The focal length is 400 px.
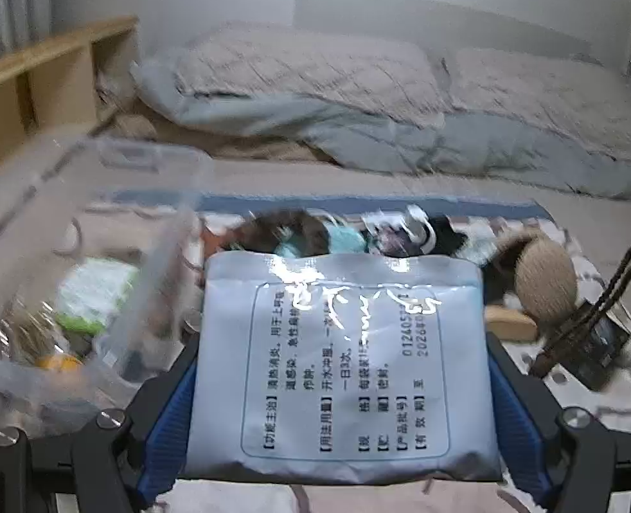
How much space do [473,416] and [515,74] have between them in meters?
1.114

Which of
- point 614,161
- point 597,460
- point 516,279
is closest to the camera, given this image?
point 597,460

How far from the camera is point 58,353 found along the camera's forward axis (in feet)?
1.066

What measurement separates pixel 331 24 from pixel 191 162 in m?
0.928

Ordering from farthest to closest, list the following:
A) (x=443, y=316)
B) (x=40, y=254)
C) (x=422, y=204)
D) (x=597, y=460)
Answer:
(x=422, y=204), (x=40, y=254), (x=443, y=316), (x=597, y=460)

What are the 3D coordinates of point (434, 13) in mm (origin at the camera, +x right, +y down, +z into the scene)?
(389, -805, 1088)

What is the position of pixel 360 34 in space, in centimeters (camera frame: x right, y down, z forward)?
(14.2, -72.8, 114.4)

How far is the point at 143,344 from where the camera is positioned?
392 mm

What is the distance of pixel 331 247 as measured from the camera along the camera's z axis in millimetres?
496

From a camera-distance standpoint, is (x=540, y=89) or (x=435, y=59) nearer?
(x=540, y=89)

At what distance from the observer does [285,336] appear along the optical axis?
97mm

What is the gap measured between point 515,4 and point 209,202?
1.218m

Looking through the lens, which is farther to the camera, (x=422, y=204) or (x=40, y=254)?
(x=422, y=204)

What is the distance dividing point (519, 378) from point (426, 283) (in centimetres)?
3.6

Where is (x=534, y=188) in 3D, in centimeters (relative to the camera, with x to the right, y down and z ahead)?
(54.4, -16.6, 86.1)

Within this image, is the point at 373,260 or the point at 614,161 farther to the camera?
the point at 614,161

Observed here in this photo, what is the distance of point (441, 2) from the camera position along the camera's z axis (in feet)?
3.483

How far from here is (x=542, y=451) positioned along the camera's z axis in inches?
2.47

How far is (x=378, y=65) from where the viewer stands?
0.875 m

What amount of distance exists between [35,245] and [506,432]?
696 millimetres

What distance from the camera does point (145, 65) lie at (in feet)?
2.596

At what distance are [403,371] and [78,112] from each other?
120.7cm

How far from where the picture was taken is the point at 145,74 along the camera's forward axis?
0.785 meters
